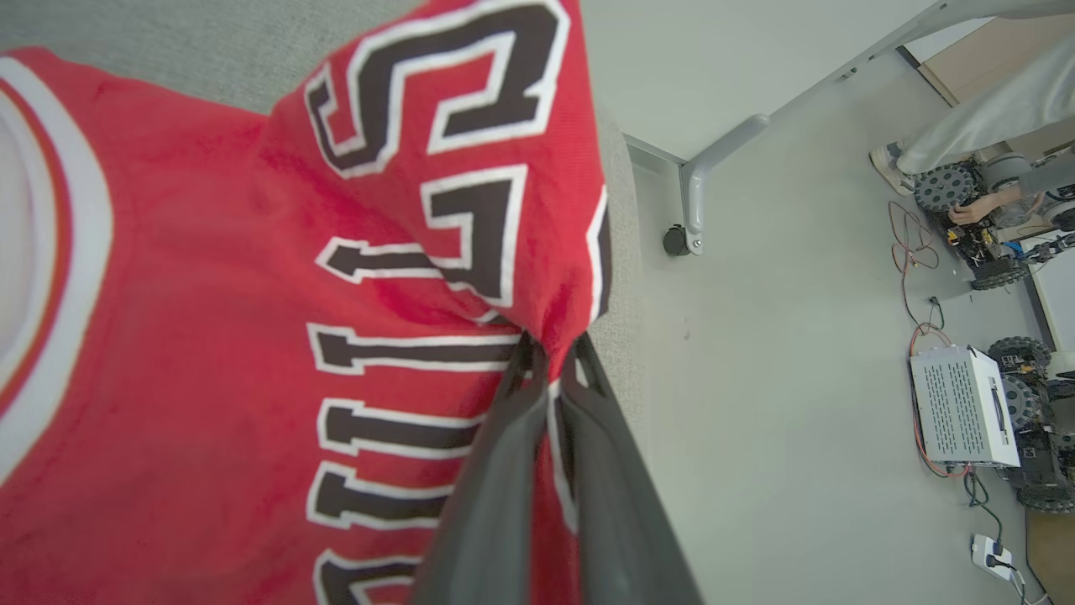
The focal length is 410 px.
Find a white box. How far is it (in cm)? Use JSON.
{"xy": [962, 408], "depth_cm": 112.2}
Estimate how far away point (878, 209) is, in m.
1.508
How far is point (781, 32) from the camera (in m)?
0.568
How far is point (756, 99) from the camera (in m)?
0.681
